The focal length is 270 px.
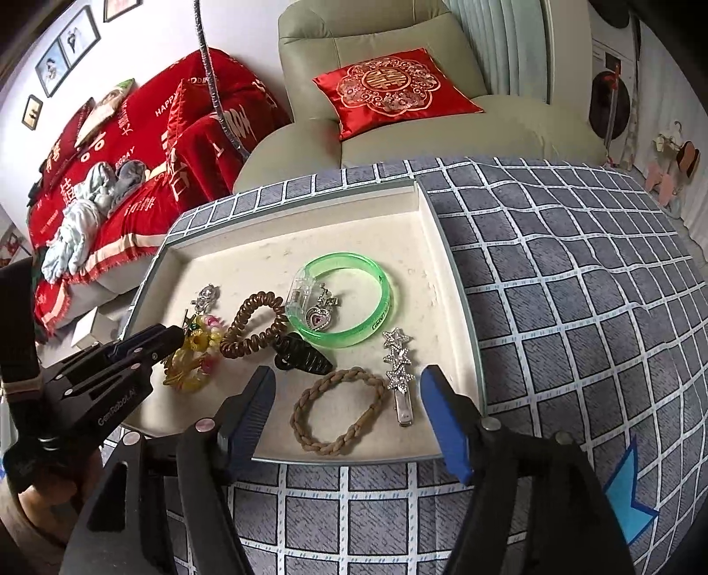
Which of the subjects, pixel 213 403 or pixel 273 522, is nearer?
pixel 273 522

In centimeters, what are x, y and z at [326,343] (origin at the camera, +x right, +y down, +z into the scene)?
(-1.3, 2.7, 17.4)

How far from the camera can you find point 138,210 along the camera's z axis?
76.4cm

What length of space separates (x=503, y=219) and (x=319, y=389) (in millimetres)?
213

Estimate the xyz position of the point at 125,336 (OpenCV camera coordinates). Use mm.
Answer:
(-216, 33, 200)

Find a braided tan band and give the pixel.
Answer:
[338, 411]

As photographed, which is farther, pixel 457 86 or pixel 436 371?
pixel 457 86

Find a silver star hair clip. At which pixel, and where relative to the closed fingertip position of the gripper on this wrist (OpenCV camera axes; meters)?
(398, 358), offset (0.031, -0.002, 0.035)

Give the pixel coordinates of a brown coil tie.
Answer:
(255, 327)

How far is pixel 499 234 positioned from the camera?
20.4 centimetres

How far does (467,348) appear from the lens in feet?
0.453

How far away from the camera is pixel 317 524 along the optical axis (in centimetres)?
11.9

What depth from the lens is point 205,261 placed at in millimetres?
276

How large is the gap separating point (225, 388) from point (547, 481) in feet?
0.652

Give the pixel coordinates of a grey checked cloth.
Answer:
(575, 287)

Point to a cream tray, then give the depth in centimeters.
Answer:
[266, 247], 25.9 centimeters

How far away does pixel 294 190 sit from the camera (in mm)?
317

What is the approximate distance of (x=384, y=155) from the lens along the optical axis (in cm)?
51.8

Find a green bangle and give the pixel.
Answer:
(345, 305)

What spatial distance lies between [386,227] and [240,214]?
20.1 centimetres

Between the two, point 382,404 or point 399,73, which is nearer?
point 382,404

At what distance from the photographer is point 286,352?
0.526 feet

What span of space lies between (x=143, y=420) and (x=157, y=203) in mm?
864
